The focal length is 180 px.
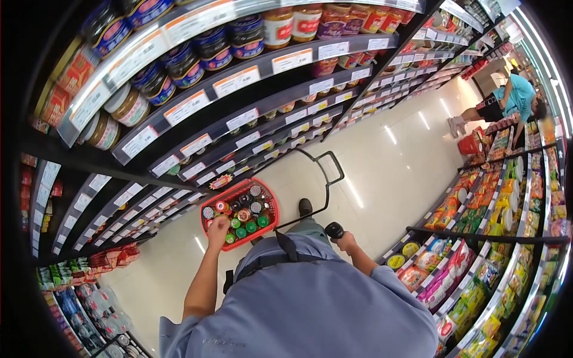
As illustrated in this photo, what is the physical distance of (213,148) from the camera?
0.616 metres

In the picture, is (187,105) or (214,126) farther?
(214,126)

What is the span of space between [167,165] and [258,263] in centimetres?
38.4

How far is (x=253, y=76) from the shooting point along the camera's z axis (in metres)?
0.327

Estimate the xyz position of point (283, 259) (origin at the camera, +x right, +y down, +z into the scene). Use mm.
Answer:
(-37, 182, 382)

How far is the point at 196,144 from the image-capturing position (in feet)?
1.501

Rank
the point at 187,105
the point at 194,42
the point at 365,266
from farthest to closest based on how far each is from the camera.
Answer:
1. the point at 365,266
2. the point at 187,105
3. the point at 194,42

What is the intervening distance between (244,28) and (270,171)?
1226 mm

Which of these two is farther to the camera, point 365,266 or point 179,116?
point 365,266

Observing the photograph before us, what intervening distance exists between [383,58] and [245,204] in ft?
3.505

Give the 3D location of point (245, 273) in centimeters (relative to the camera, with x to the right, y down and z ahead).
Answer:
(-12.7, 22.1, 37.4)

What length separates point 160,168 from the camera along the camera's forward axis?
16.87 inches

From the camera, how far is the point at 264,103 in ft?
1.579

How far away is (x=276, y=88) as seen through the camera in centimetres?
45.3

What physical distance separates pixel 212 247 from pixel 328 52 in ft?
2.055

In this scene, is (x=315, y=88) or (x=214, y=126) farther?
(x=315, y=88)

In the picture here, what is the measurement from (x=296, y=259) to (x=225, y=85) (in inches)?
15.79

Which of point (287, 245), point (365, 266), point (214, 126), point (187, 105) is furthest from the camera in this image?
point (365, 266)

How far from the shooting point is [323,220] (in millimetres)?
1398

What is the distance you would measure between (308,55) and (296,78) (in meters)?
0.114

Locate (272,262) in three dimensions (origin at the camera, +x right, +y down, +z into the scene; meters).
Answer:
(-0.059, 0.188, 0.377)

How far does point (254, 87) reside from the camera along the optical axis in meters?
0.403

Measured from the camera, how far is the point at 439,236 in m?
1.031
